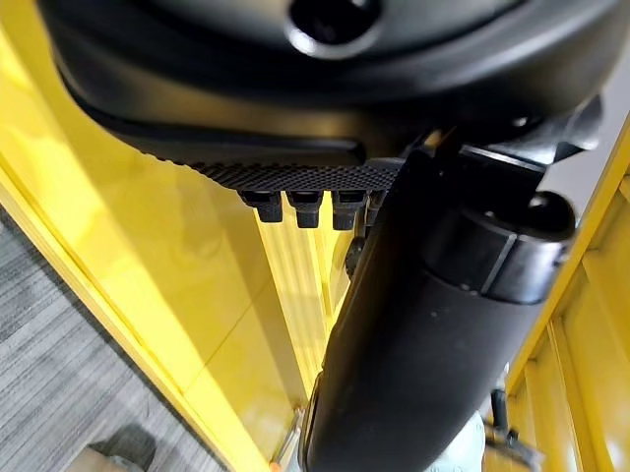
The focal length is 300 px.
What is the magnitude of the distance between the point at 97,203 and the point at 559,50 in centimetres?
59.5

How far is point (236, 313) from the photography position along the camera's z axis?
836mm

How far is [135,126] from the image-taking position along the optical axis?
54mm

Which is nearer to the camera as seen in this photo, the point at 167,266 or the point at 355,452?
the point at 355,452

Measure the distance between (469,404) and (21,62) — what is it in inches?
23.21

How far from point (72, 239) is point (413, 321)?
0.56 metres

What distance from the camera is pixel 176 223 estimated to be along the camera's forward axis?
620 millimetres

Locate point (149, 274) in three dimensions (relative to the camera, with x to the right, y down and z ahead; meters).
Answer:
(-0.345, 0.051, 0.574)

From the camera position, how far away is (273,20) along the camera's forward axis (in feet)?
0.13

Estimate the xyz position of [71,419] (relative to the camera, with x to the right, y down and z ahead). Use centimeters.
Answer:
(-55.9, 37.2, 64.2)

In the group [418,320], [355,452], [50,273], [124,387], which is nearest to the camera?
[418,320]

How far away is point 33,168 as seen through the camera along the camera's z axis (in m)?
0.40

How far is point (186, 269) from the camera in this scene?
0.66 m

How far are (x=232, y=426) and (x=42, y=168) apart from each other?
2.587ft

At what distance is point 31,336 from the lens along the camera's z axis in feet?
1.87

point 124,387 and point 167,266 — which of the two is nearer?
point 167,266

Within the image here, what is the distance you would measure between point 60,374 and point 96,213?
0.40m

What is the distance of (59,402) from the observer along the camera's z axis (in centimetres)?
62.0

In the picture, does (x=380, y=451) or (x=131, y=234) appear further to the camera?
(x=131, y=234)

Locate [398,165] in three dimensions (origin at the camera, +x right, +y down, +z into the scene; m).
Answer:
(0.021, -0.025, 0.089)

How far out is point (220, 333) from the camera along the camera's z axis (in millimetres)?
783

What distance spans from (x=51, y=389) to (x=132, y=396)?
209 mm

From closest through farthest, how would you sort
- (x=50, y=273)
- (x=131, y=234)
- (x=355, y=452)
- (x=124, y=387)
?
(x=355, y=452), (x=131, y=234), (x=50, y=273), (x=124, y=387)
